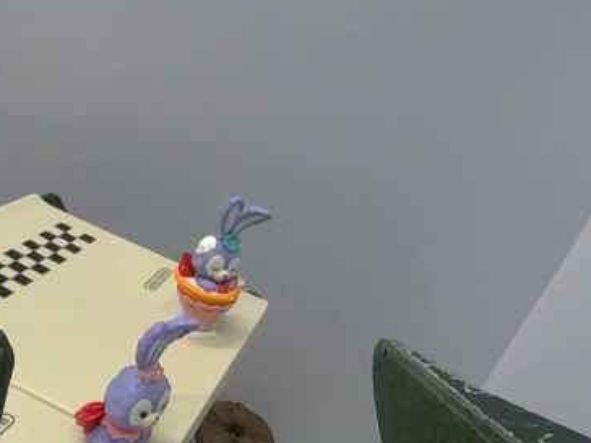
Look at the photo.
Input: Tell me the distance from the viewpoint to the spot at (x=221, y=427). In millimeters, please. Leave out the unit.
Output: 870
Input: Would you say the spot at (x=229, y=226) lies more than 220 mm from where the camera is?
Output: yes
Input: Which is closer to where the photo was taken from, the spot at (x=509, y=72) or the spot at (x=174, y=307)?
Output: spot at (x=174, y=307)
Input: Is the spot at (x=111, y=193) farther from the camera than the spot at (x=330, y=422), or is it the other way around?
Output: spot at (x=330, y=422)
